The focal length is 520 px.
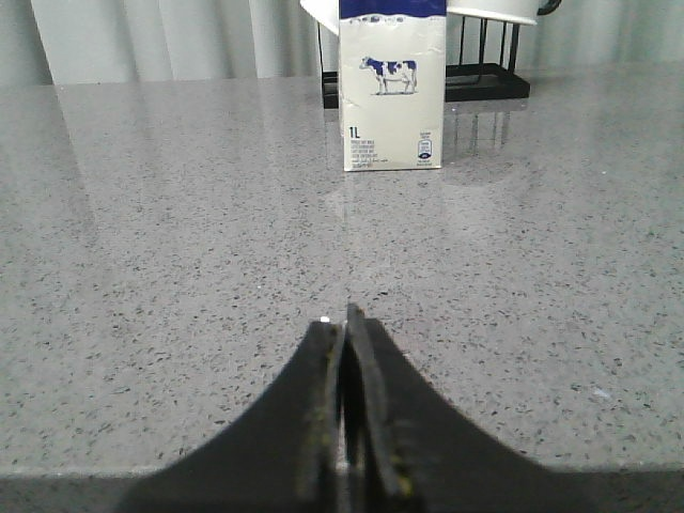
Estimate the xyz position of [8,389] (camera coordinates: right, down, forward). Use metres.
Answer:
(-0.132, 0.062, 0.208)

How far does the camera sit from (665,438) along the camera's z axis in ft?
0.573

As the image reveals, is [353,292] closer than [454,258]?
Yes

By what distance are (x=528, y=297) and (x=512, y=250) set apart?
45mm

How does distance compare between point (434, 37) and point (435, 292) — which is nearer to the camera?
point (435, 292)

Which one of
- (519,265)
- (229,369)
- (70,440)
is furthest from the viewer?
(519,265)

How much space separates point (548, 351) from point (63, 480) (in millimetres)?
183

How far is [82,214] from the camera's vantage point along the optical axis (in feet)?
1.163

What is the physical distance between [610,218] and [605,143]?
0.477ft

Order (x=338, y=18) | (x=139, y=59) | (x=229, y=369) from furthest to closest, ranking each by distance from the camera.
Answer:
(x=139, y=59) → (x=338, y=18) → (x=229, y=369)

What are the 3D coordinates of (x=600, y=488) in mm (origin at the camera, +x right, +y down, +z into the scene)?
(81, 81, 167)

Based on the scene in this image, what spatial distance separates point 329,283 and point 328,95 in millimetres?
370

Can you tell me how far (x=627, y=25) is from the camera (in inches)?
28.63

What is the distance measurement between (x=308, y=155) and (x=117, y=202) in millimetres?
154

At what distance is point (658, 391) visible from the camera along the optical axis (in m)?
0.193

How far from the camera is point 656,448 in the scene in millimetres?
172

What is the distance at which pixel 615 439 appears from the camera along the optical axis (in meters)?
0.175

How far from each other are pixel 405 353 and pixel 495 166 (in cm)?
22.7

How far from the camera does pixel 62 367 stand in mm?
219

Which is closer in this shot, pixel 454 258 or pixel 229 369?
pixel 229 369

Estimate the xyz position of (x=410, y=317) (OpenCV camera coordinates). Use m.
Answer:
(0.031, 0.039, 0.237)

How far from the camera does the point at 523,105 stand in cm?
55.3

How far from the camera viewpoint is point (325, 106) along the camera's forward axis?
1.903 feet
